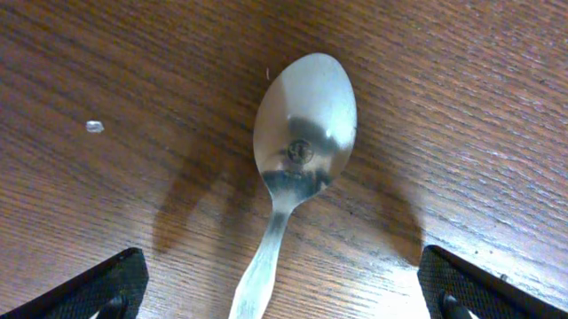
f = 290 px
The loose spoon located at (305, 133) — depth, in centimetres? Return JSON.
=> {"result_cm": 7.8}
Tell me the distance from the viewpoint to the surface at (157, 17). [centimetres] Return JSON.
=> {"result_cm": 8.4}
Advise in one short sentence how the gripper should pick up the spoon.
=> Close the fingers gently across the narrow handle, keeping them low near the surface.
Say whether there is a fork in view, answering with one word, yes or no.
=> No
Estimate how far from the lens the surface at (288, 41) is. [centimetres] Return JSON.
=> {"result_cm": 8.4}
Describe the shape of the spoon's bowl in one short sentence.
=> The spoon's bowl is an elongated oval.
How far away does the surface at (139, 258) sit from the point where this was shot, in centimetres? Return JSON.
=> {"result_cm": 9.2}
